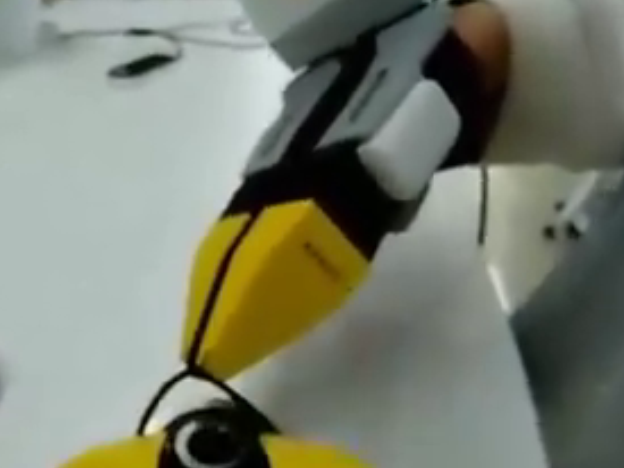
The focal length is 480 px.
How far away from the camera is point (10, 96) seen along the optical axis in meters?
0.415

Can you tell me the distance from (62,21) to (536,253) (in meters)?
1.750

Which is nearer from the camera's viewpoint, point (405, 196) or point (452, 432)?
point (405, 196)

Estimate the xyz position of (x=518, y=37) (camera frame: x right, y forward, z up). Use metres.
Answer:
(0.091, 0.179, 0.079)

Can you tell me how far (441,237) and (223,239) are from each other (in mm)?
176

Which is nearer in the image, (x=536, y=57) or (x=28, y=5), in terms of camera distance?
(x=536, y=57)

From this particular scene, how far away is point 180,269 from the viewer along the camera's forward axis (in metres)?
0.219

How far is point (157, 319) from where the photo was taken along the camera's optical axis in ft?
0.620

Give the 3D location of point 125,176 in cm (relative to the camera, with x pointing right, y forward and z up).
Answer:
(-11.9, 29.3, 3.7)

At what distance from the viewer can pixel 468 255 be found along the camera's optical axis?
26.7cm

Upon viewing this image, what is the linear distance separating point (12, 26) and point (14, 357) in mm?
625

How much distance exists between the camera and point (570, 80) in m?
0.186

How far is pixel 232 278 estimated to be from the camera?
12.0 cm

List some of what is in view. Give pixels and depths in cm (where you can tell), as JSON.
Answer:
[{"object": "wheel", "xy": [212, 446], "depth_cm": 12.0}, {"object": "thin black rubber ring", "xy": [157, 394]}]

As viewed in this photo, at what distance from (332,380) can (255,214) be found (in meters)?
0.075

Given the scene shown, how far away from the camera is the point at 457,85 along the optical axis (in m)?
0.141

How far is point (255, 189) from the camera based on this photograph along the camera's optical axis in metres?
0.154

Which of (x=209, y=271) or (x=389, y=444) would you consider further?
(x=389, y=444)
